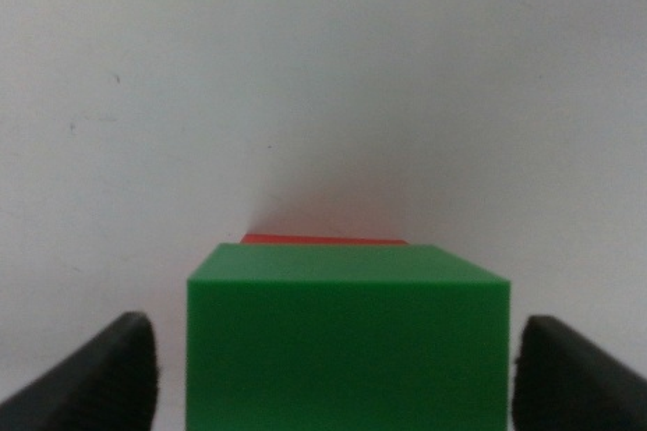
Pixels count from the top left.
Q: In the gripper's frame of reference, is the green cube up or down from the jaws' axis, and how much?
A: up: 22 millimeters
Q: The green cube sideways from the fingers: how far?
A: right: 1 millimeter
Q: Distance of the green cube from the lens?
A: approx. 88 millimeters
